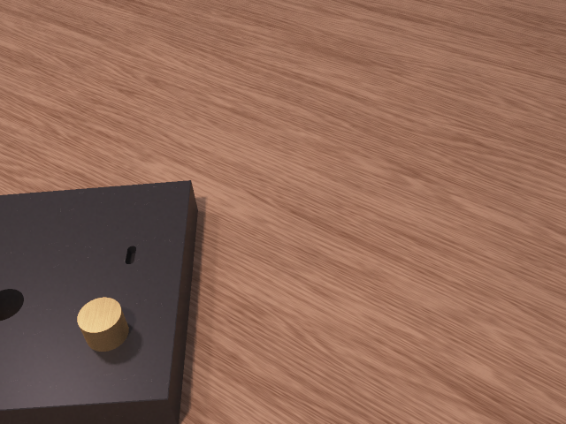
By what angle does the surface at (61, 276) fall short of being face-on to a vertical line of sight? 0°
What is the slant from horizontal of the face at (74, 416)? 90°
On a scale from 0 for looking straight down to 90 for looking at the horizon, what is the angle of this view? 46°
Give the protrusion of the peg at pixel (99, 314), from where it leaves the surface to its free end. 2 centimeters
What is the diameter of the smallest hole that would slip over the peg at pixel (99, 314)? 3 centimeters
